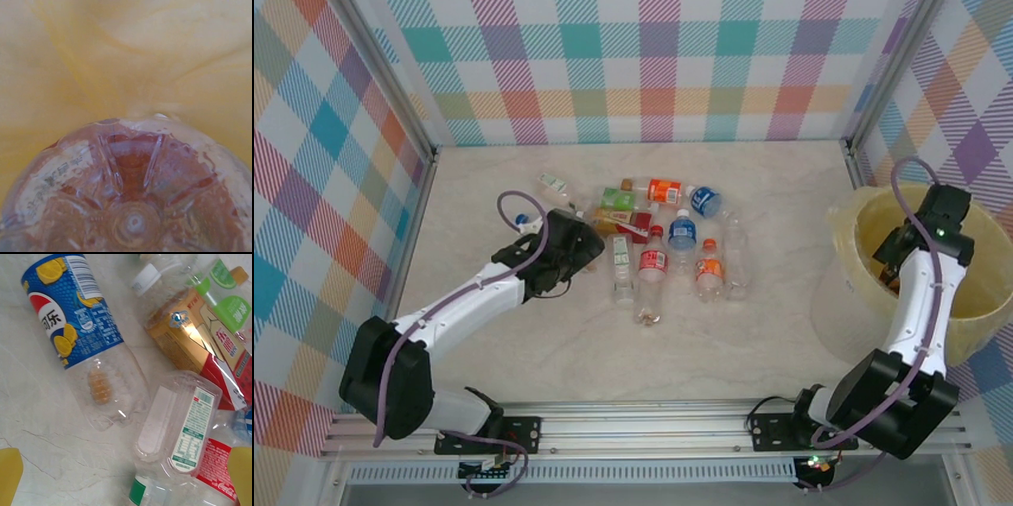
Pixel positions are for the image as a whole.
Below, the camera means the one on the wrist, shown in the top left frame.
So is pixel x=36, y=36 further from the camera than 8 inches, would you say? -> yes
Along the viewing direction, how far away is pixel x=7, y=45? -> 11.9 inches
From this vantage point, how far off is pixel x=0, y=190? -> 11.0 inches
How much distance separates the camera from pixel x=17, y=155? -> 11.2 inches
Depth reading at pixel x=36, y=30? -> 12.0 inches
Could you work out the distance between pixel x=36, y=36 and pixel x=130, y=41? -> 5.6 inches
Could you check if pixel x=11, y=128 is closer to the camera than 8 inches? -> no
